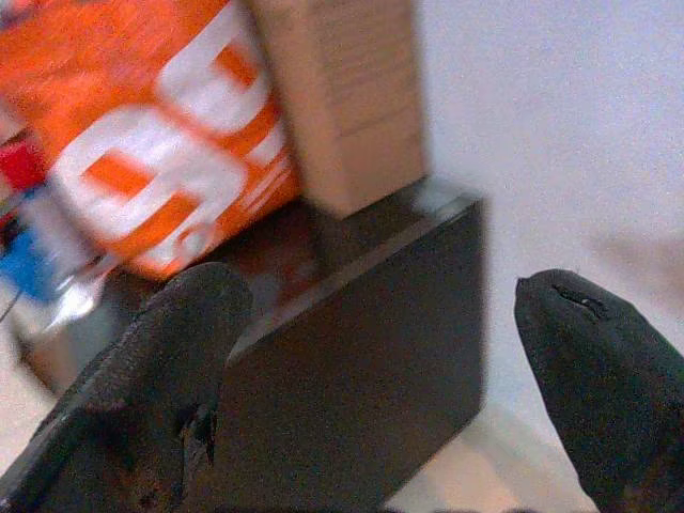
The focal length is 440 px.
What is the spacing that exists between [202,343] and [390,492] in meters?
0.863

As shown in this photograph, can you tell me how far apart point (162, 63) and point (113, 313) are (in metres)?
0.314

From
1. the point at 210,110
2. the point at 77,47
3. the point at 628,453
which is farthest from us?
the point at 210,110

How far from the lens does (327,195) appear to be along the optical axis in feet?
2.109

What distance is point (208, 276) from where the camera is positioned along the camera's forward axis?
0.088 meters

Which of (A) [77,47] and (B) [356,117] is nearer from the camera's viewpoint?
(A) [77,47]

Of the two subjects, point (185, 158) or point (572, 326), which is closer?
point (572, 326)

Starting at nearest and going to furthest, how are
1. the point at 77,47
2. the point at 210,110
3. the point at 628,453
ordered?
the point at 628,453
the point at 77,47
the point at 210,110

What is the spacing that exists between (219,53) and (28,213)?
0.342 metres

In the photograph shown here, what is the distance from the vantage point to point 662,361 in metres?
0.066

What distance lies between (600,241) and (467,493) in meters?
0.551

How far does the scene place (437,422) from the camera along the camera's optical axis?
82.0 centimetres

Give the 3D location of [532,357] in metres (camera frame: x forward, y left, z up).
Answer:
(0.093, -0.040, -0.021)

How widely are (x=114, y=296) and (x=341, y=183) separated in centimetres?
34.4

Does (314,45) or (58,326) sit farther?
(58,326)

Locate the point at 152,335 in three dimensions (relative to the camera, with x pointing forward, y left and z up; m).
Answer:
(0.068, 0.030, -0.012)

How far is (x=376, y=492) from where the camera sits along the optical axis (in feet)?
2.598

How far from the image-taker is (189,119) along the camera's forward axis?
52.5 centimetres

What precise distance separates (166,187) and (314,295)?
0.756ft

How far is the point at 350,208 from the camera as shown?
0.626 meters

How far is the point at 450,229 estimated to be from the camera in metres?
0.593

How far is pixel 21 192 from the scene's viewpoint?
56.7 cm

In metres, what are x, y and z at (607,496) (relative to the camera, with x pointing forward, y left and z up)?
(0.073, -0.044, -0.039)
